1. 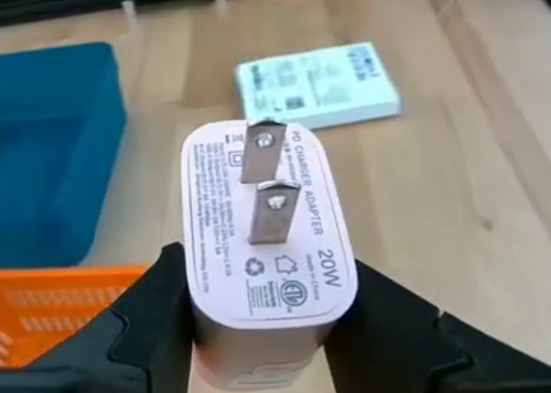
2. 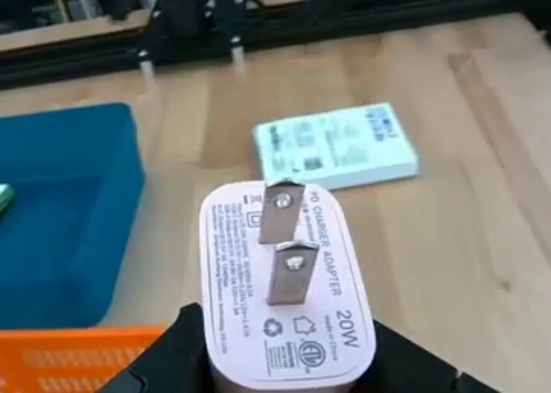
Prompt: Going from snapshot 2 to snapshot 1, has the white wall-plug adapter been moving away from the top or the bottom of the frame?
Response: the bottom

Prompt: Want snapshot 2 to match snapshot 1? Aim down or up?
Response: down

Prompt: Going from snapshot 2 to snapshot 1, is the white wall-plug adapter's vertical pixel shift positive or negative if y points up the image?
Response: positive

